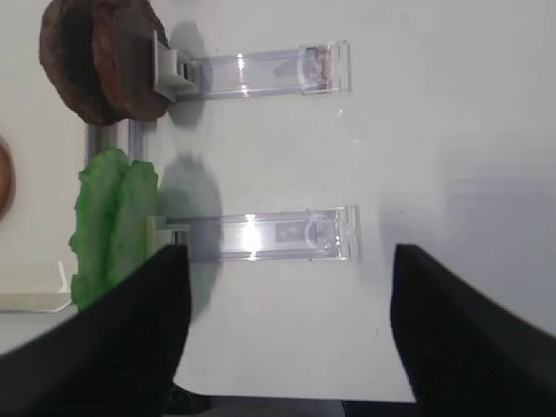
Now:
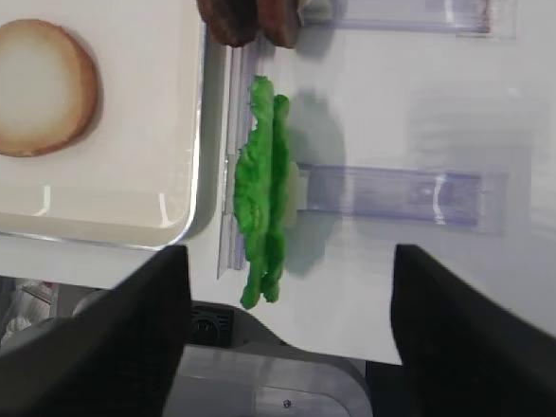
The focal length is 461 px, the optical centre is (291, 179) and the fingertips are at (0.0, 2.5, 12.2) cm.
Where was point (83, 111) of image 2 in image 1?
out of view
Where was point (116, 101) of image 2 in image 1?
[24, 186]
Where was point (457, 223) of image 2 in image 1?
[320, 254]
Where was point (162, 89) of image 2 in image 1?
[62, 168]
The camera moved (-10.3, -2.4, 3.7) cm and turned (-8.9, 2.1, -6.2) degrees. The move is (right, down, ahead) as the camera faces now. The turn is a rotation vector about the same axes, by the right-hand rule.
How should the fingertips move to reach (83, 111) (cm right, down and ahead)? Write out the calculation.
Match in image 1: out of view, so can't triangulate
Depth by eye ≈ 31.7 cm
Right of the camera = (x - centre x) * depth / focal length = (83 - 291) * 31.7 / 461 = -14.3 cm
Down from the camera = (y - centre y) * depth / focal length = (111 - 179) * 31.7 / 461 = -4.7 cm
Offset = (right, down, depth) - fingertips = (-14.3, -4.7, 31.7) - (0.0, 2.5, 12.2) = (-14.3, -7.2, 19.5) cm
Would closing now pinch that exact spot? no
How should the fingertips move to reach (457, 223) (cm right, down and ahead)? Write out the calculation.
Match in image 1: (320, 254)
Lens distortion: small
Corrected for the turn = (320, 254) rotated by (8.9, -2.1, 6.2) degrees = (298, 184)
Parallax in x = 298 - 457 = -159 px
Pixels from centre = 298 - 291 = 7 px
Depth = (focal length * move right - pixels from centre * move ahead) / parallax = (461 * (-10.3) - 7 * 3.7) / (-159) = (-4748.3 - 25.9) / (-159) = -4774.2 / (-159) = 30.0 cm
Right of the camera ≈ 10.7 cm
Down from the camera ≈ 2.8 cm
Offset = (right, down, depth) - fingertips = (10.7, 2.8, 30.0) - (0.0, 2.5, 12.2) = (10.7, 0.3, 17.8) cm
Would closing now pinch that exact spot? no
